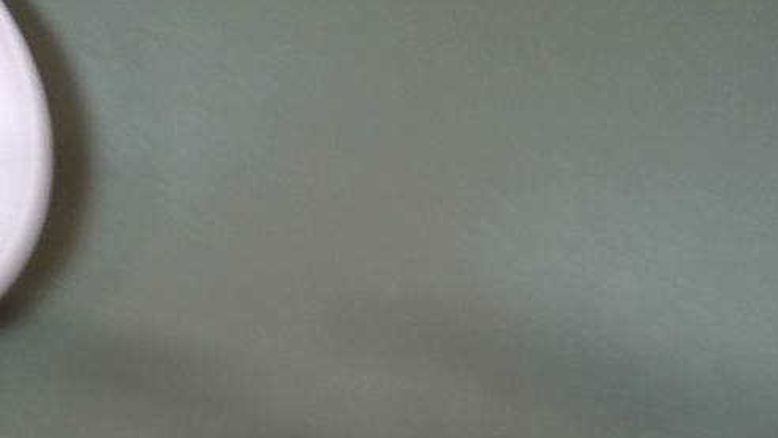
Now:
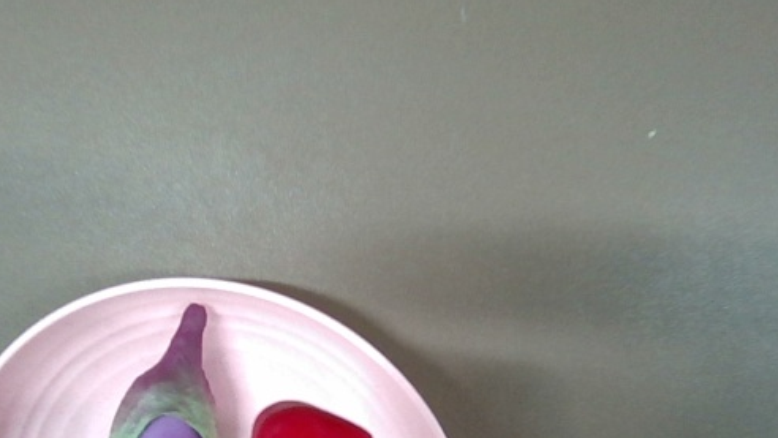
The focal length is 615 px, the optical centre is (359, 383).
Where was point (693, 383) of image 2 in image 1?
[257, 73]
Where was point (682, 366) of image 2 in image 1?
[249, 56]
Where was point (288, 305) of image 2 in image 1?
out of view
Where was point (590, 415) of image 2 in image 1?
[176, 87]
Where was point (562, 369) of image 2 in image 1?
[155, 42]
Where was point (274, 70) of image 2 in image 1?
out of view
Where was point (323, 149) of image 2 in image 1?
out of view
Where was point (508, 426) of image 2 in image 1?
[110, 86]
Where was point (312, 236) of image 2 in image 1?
out of view
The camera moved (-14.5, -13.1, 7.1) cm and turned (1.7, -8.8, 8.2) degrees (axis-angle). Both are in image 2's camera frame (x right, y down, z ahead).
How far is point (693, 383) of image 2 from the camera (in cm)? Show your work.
Same point in image 1: (257, 73)
Lens distortion: small
Corrected for the turn = (257, 73) rotated by (-1.7, 8.8, -8.2) degrees = (312, 111)
Disparity in x = 312 - 693 = -381 px
Pixels from centre = 312 - 359 = -47 px
Depth = (focal length * move right - pixels from centre * move ahead) / disparity = (615 * (-14.5) - (-47) * 7.1) / (-381) = (-8917.5 - (-333.7)) / (-381) = -8583.8 / (-381) = 22.5 cm
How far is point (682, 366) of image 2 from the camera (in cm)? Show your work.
Same point in image 1: (249, 56)
Lens distortion: small
Corrected for the turn = (249, 56) rotated by (-1.7, 8.8, -8.2) degrees = (303, 97)
Disparity in x = 303 - 682 = -379 px
Pixels from centre = 303 - 359 = -56 px
Depth = (focal length * move right - pixels from centre * move ahead) / disparity = (615 * (-14.5) - (-56) * 7.1) / (-379) = (-8917.5 - (-397.6)) / (-379) = -8519.9 / (-379) = 22.5 cm
